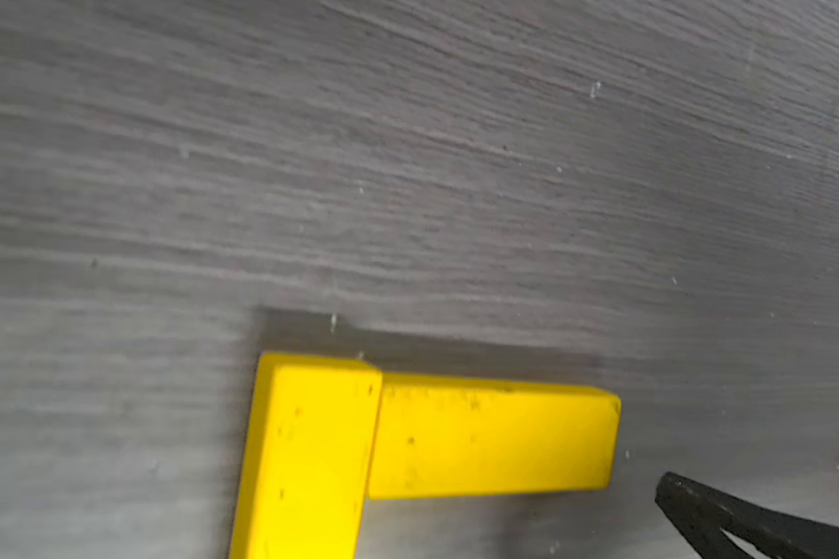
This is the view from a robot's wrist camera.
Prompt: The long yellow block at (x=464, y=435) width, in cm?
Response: about 3.2 centimeters

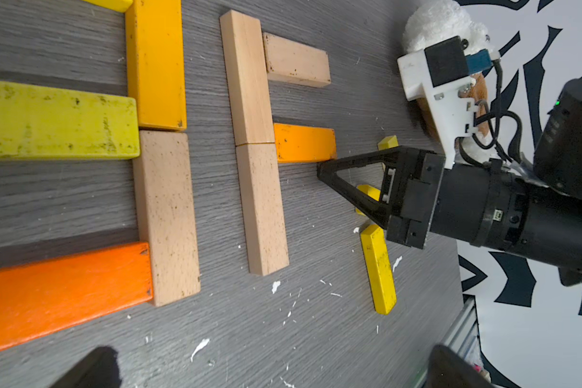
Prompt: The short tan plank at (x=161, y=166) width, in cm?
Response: about 3.1 centimeters

